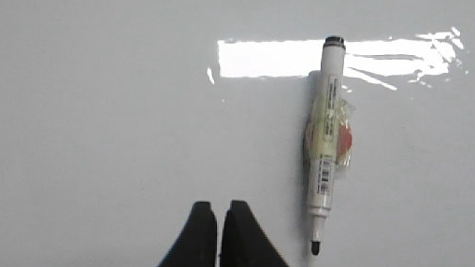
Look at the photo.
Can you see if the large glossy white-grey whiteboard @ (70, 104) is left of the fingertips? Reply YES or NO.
YES
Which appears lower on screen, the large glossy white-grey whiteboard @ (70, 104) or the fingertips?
the fingertips
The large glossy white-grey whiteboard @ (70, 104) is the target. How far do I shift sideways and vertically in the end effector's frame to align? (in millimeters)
left by 96 millimeters; down by 36 millimeters
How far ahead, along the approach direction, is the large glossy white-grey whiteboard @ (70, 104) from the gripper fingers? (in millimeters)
about 191 millimeters
